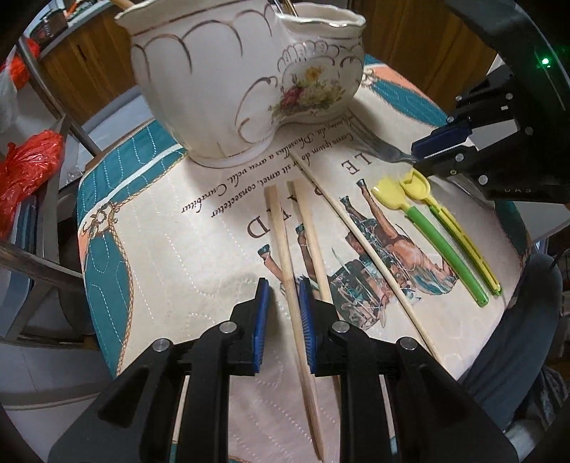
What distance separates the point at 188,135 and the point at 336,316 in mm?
127

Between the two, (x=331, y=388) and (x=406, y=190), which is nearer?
(x=331, y=388)

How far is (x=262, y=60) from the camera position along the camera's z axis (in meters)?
0.08

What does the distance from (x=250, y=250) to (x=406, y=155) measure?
0.509 feet

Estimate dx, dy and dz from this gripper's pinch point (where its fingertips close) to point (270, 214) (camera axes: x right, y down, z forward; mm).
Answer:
(-7, -47, 13)

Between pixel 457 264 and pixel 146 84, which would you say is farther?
pixel 457 264

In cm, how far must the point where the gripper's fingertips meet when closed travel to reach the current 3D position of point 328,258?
3.4

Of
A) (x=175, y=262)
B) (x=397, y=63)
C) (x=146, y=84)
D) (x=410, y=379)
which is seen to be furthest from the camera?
(x=397, y=63)

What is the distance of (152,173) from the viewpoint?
0.16 m

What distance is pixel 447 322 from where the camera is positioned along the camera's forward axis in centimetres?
11.3

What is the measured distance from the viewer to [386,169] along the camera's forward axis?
15.7cm

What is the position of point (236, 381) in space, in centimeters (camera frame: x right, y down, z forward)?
(-2.7, 8.8, 10.6)

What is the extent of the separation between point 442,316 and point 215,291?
15.4 cm

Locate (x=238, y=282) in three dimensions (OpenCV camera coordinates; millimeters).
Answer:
(-26, 30, 128)

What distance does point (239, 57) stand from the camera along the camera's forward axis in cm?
7.6

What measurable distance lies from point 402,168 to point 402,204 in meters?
0.04

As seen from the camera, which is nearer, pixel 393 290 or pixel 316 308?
pixel 316 308

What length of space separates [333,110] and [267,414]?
0.23 metres

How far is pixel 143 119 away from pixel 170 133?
3.942 ft

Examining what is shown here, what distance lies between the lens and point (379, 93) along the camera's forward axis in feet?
0.64

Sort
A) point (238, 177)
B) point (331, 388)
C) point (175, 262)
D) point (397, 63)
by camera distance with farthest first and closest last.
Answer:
point (397, 63)
point (238, 177)
point (175, 262)
point (331, 388)

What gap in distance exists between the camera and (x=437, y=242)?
131 mm

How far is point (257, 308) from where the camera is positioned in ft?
0.30

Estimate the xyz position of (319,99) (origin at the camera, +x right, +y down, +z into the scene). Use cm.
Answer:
(2.8, -10.0, 14.0)

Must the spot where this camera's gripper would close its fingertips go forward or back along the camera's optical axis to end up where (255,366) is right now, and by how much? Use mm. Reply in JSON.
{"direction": "back", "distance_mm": 65}

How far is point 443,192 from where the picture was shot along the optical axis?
0.15 metres

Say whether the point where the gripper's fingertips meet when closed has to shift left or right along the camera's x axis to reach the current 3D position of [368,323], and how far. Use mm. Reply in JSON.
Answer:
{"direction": "right", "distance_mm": 53}
